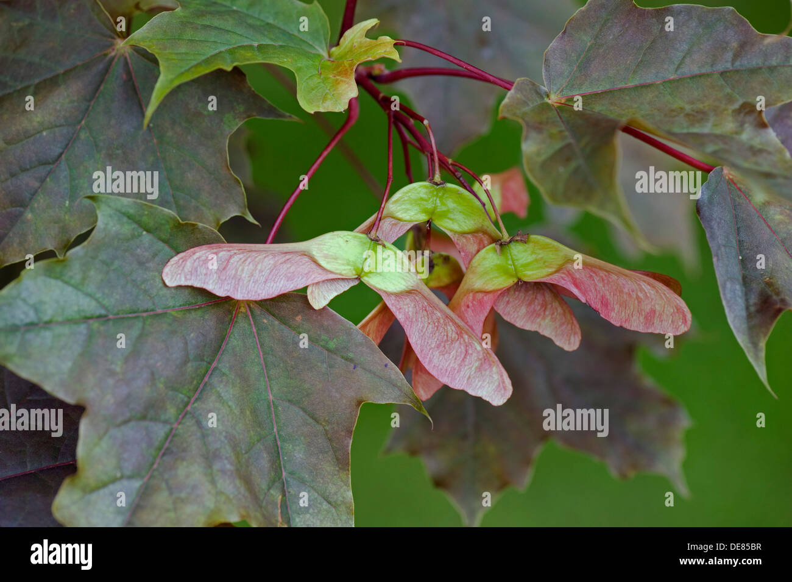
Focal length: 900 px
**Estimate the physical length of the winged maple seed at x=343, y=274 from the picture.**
3.0 inches

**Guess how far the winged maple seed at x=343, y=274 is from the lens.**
7.6 inches

